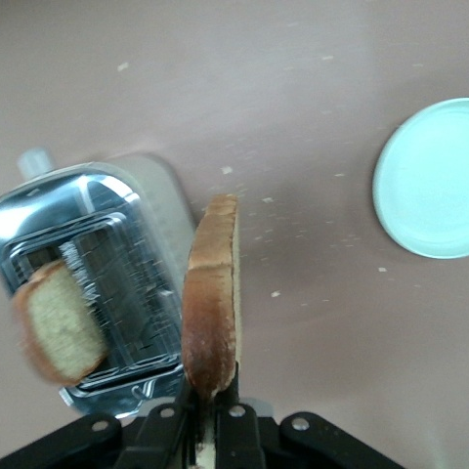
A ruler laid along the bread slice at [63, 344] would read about 10 centimetres.
